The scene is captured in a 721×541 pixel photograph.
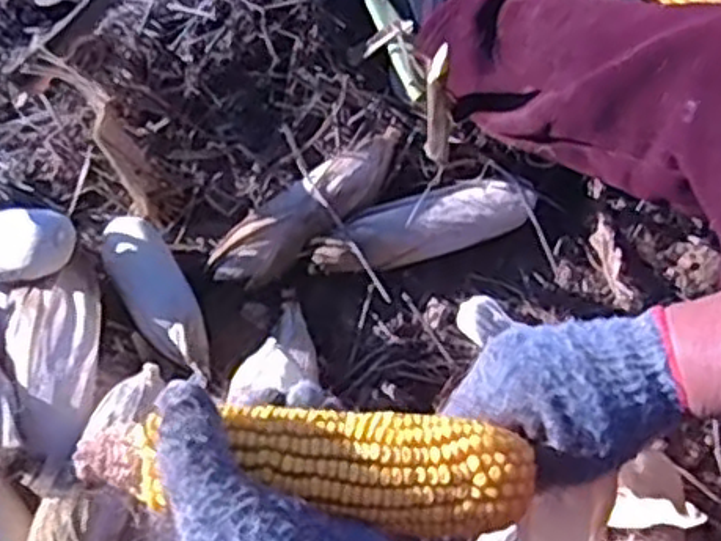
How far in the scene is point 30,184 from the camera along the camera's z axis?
951 mm

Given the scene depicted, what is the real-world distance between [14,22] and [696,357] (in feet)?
2.766

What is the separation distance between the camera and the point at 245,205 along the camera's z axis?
3.061 ft

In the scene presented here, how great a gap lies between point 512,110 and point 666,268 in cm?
24.4

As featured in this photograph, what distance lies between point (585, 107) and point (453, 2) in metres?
0.233

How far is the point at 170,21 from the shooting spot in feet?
3.100

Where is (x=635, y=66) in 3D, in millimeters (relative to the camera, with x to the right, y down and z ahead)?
(203, -150, 632)

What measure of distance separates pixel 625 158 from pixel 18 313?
1.814ft

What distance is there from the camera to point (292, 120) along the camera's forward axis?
3.062 ft

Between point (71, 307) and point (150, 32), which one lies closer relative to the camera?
point (71, 307)

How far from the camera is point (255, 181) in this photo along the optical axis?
0.930 meters

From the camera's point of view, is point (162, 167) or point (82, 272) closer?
point (82, 272)

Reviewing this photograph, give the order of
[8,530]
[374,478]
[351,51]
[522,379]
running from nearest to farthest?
[374,478] < [522,379] < [8,530] < [351,51]

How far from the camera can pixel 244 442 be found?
15.76 inches

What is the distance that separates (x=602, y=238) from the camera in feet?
2.914

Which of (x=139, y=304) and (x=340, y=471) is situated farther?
(x=139, y=304)

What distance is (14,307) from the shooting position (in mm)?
820

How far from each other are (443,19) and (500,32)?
2.23 inches

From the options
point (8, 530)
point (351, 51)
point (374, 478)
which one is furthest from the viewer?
point (351, 51)

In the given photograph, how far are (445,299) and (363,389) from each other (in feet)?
0.404

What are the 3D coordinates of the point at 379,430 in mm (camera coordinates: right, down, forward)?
(9, 74, 411)

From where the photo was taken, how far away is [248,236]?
0.860 meters

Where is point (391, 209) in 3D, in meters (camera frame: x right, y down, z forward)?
(0.032, -0.061, 0.873)
